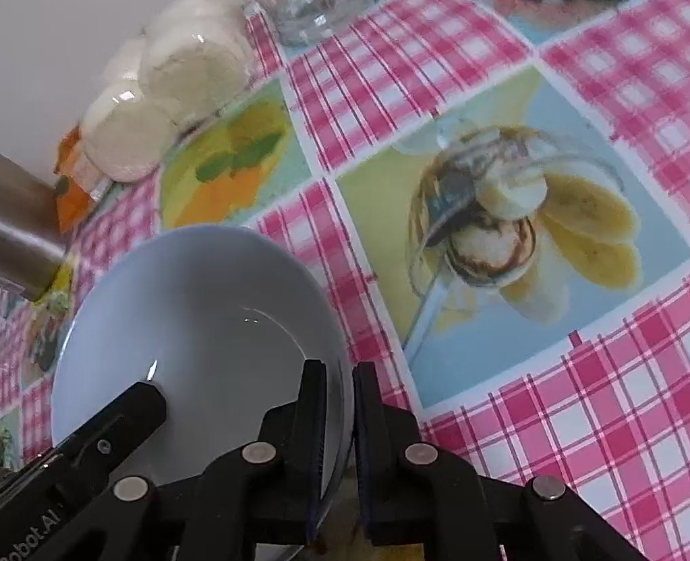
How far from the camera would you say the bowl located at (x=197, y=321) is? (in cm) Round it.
15 cm

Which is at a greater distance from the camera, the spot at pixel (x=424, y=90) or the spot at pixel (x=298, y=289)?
the spot at pixel (x=424, y=90)

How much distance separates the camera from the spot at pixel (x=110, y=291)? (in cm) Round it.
14 cm

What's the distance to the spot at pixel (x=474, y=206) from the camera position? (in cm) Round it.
16 cm

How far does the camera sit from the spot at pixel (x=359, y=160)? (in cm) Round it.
19 cm

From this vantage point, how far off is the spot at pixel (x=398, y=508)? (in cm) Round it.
7 cm

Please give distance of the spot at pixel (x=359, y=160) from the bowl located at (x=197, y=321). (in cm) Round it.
11 cm

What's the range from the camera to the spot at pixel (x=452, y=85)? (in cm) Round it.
18 cm

